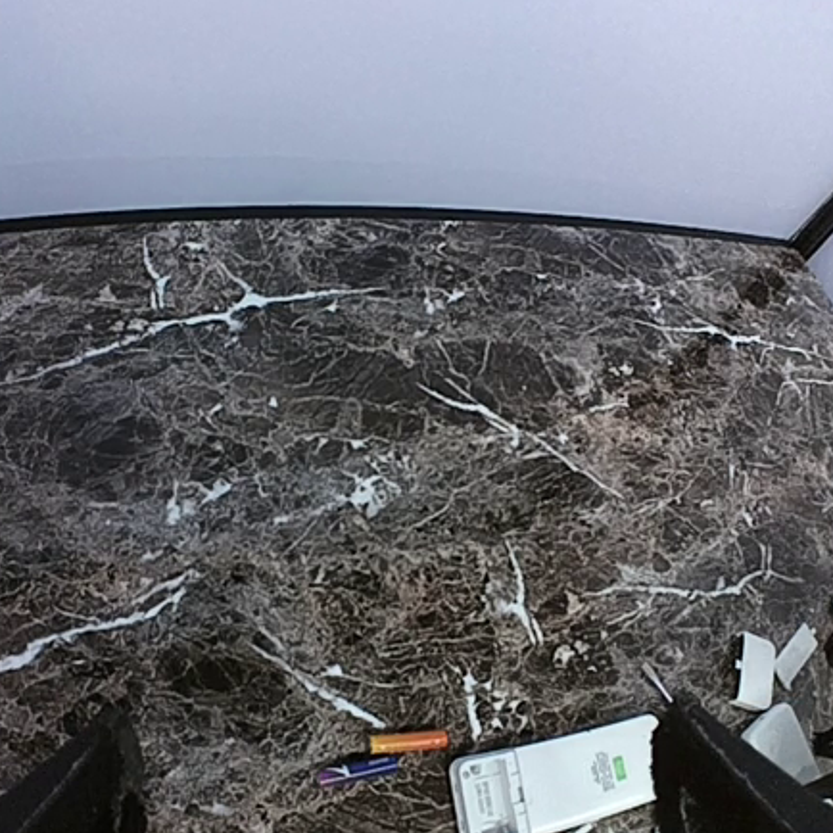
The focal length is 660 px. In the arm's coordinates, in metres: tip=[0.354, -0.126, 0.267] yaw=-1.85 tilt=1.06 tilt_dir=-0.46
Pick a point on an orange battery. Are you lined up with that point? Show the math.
Orange battery: pixel (425, 741)
Going straight down, the gripper lands at: (249, 782)
Error right in the picture: about 0.092 m
Error up in the picture: about 0.025 m
Picture right, in the arm's axes = (cos(yaw), sin(yaw)) = (cos(-1.85), sin(-1.85)) = (-0.276, -0.961)
Picture up, in the arm's axes = (-sin(yaw), cos(yaw)) = (0.961, -0.276)
Move = error right * picture right + error up * picture up = 0.092 * (-0.276, -0.961) + 0.025 * (0.961, -0.276) = (-0.001, -0.095) m
Goal = tip + move = (0.354, -0.126) + (-0.001, -0.095) = (0.353, -0.221) m
Distance to move = sqrt((-0.001)^2 + (-0.095)^2) = 0.095 m
Lined up (within 0.02 m)? 0.095 >= 0.02, so no
